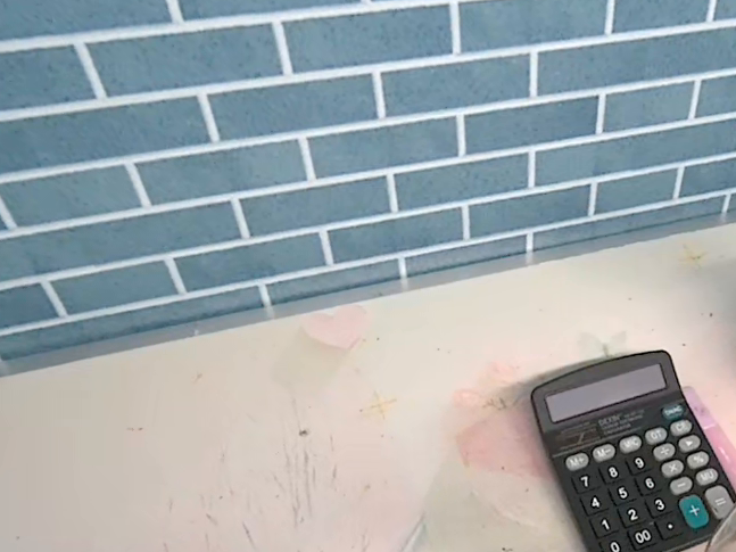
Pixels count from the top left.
Operator: Is the surface at (598, 134) farther from the camera than the surface at (595, 543), or is it the other way around?
(1) the surface at (598, 134)
(2) the surface at (595, 543)
Robot: (1)
Operator: Which would the camera see as farther away: the surface at (658, 504) or the surface at (733, 0)?
(1) the surface at (658, 504)
(2) the surface at (733, 0)
Robot: (2)
Operator: What's the depth of the surface at (155, 394) in this frame?
(1) 13.8 centimeters
(2) 66.4 centimeters
(3) 23.3 centimeters
(4) 39.4 centimeters
Robot: (2)
Operator: For this image, determine the depth of the surface at (642, 260).
(1) 47.9 centimeters
(2) 102.3 centimeters
(3) 70.0 centimeters
(4) 32.8 centimeters
Robot: (3)
Operator: Check: the surface at (175, 426) nearer than 90 centimeters to camera?
(1) No
(2) Yes
Robot: (2)
Operator: what's the real distance the surface at (595, 543) to the surface at (658, 504)
(1) 2.3 centimeters
(2) 5.4 centimeters
(3) 3.5 centimeters
Robot: (2)
